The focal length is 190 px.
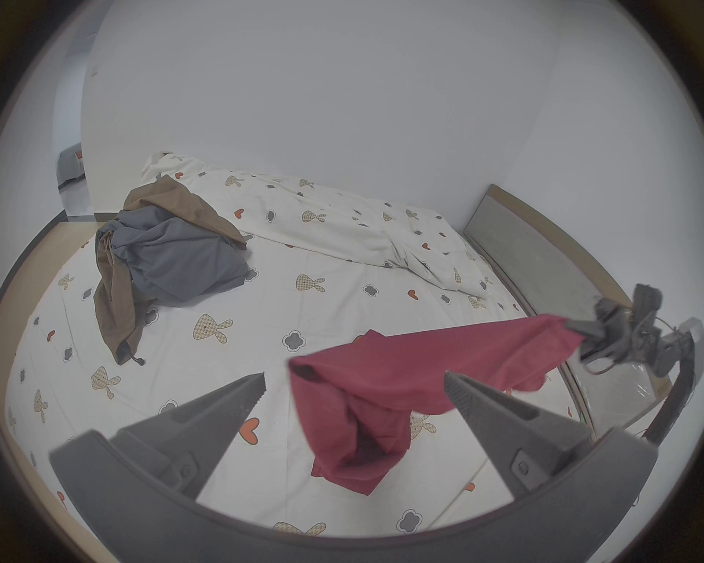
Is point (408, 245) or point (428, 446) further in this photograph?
point (408, 245)

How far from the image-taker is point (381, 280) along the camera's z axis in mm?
601

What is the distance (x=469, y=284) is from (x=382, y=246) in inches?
14.49

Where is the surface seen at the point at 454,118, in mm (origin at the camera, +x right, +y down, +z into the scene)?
(562, -896, 754)

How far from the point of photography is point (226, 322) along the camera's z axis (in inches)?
14.03

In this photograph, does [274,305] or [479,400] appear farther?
[274,305]

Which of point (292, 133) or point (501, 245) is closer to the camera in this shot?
point (292, 133)

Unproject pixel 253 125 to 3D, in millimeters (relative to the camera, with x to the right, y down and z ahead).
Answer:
(-475, -760, 694)

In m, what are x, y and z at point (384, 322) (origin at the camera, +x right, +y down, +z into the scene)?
(0.082, 0.104, 0.479)

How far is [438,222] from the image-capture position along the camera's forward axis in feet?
3.27

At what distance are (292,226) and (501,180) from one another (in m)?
1.42

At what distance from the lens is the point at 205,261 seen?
34.5 cm

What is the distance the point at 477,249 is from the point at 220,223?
1.37 metres

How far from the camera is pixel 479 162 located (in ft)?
3.05

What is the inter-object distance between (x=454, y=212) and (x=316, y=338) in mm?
1254

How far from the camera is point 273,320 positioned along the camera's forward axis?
0.40 m

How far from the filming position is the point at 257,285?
451 millimetres

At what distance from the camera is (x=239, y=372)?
0.968 ft

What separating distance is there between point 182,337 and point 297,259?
370 mm

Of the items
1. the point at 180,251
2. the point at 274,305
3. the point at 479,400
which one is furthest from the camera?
the point at 274,305

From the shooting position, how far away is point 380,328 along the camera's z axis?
0.46 m

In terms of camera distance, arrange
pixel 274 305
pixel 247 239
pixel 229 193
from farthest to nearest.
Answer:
1. pixel 229 193
2. pixel 247 239
3. pixel 274 305

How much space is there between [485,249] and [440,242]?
0.48 m
